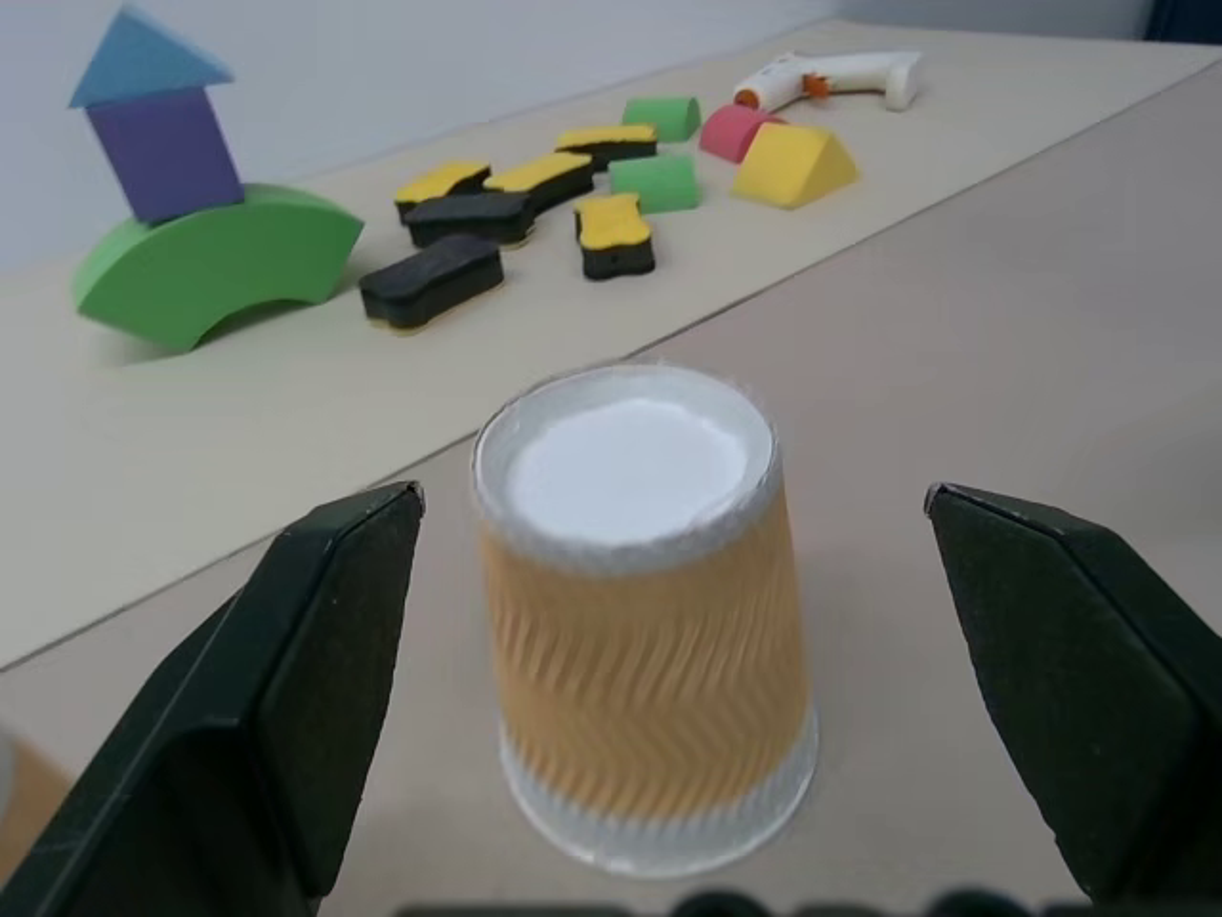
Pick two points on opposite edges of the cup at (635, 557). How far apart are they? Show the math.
True size ≈ 10.0 cm
Endpoints: (611, 365), (675, 875)
Size in the image = √((675 - 611)² + (875 - 365)²) = 514 px
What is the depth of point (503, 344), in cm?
32.8
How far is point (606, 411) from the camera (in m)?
0.142
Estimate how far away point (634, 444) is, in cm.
13.2
